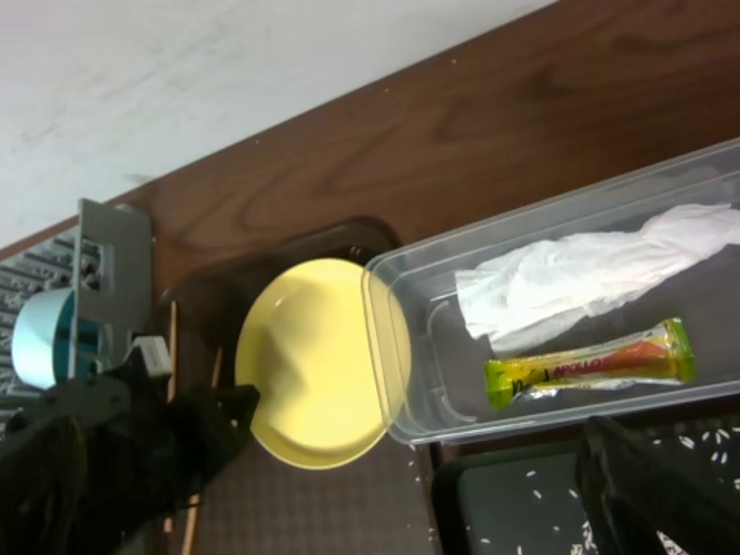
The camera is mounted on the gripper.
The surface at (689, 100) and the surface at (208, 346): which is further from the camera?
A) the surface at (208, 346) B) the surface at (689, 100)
A)

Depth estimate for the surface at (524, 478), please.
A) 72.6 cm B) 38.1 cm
B)

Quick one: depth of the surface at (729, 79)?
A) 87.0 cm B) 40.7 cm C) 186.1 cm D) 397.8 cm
B)

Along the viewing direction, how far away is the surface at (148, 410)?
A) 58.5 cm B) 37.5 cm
B)

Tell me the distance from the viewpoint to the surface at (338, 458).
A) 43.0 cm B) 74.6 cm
A)

